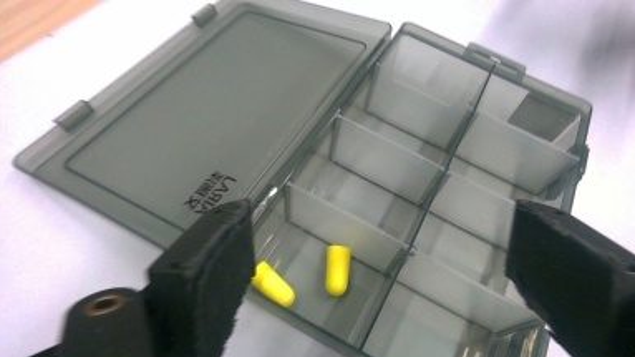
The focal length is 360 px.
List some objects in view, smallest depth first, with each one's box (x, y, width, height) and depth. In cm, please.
yellow foam earplug: [252, 261, 43, 46], 17.7 cm
yellow foam earplug: [325, 246, 26, 50], 18.3 cm

